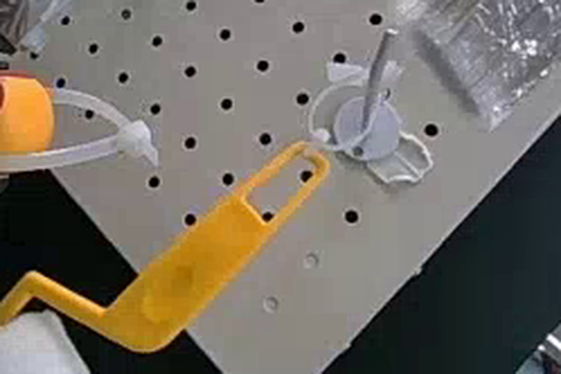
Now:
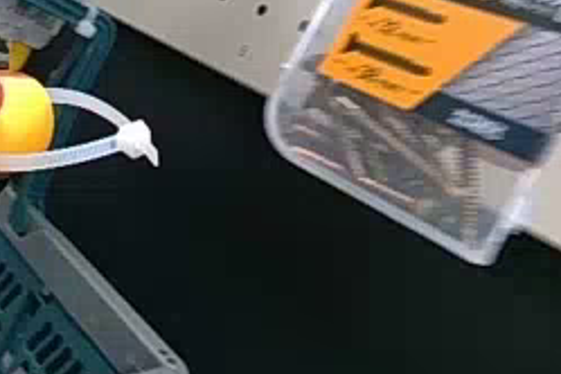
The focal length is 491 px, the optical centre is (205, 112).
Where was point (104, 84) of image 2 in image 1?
out of view
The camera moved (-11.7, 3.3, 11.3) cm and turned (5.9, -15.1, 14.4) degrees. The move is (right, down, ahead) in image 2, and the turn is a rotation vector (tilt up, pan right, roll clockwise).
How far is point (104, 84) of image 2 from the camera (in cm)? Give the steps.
Same point in image 1: out of view, so can't triangulate
Depth by eye ≈ 33.2 cm
